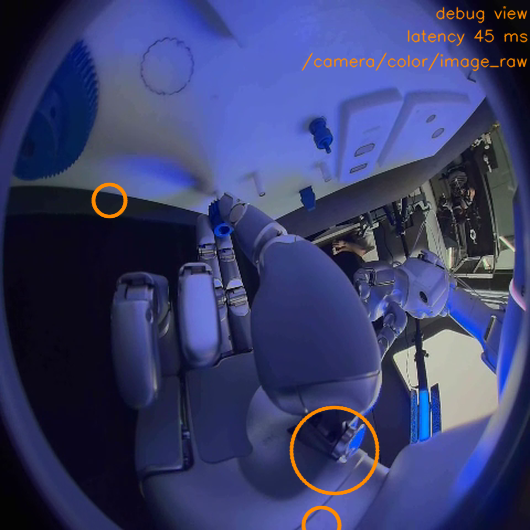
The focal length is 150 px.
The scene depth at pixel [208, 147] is 8.4cm.
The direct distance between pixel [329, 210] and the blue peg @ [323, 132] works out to 28.4cm.
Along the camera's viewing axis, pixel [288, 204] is 23.0cm out.
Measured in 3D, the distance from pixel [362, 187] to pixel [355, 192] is 2.1cm.
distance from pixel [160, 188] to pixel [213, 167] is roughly 4.6cm
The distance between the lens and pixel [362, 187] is 24.0cm.
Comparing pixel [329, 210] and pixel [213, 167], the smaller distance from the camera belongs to pixel [213, 167].
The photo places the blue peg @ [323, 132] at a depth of 8.6cm.
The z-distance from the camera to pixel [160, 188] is 9.7cm.
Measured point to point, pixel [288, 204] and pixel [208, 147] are 16.7cm apart.
